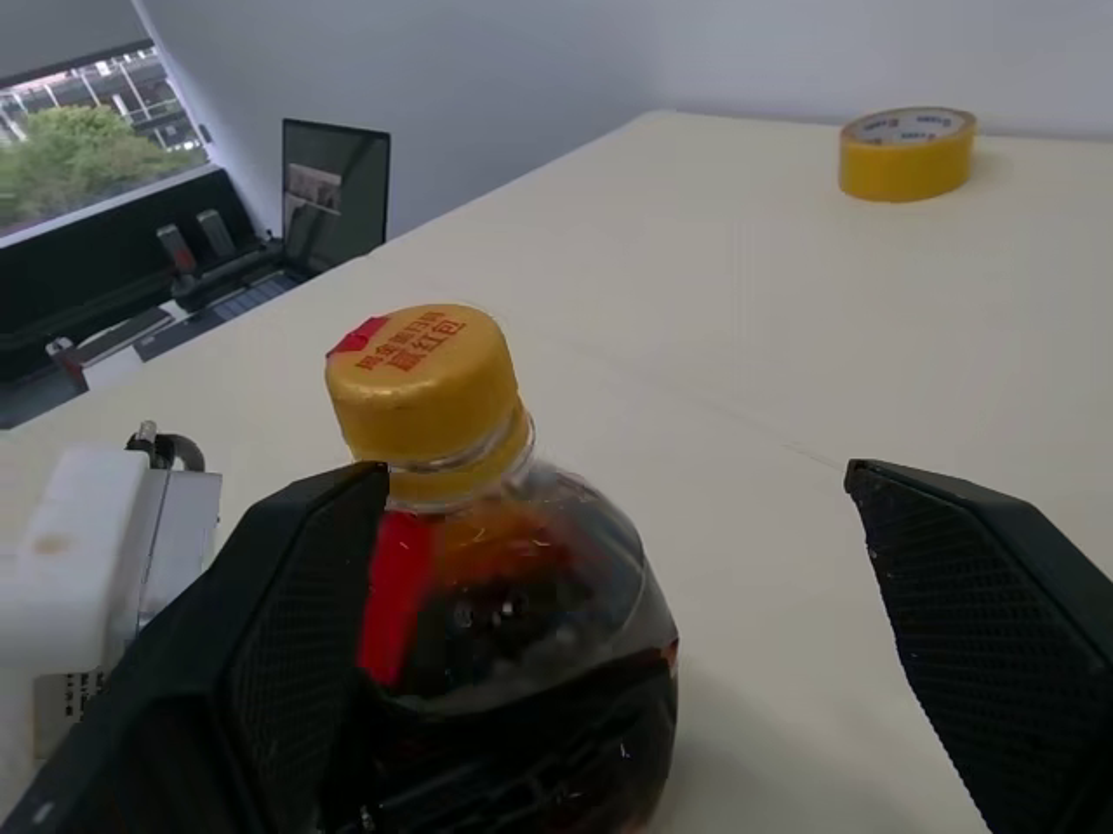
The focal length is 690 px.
[request] Measured side to side, is the yellow cap at column 423, row 386 larger than 6 centimeters? Yes or no?
[reply] No.
[request] How far away does the yellow cap at column 423, row 386 sit from the point where this was shot? In cm, please. Answer in a sentence.
[reply] The photo places the yellow cap at column 423, row 386 at a depth of 9.8 centimeters.
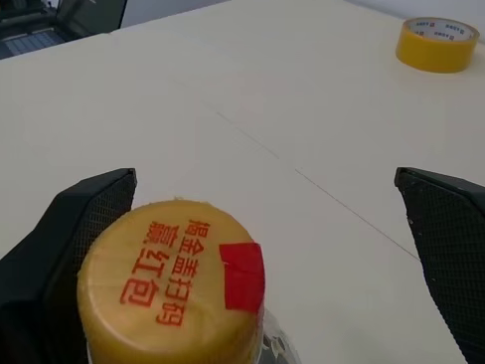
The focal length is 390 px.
[request] How far away does the yellow tape roll at column 433, row 44 sit from the point where this was shot? In cm, please. Answer in a sentence.
[reply] The photo places the yellow tape roll at column 433, row 44 at a depth of 46.4 centimeters.
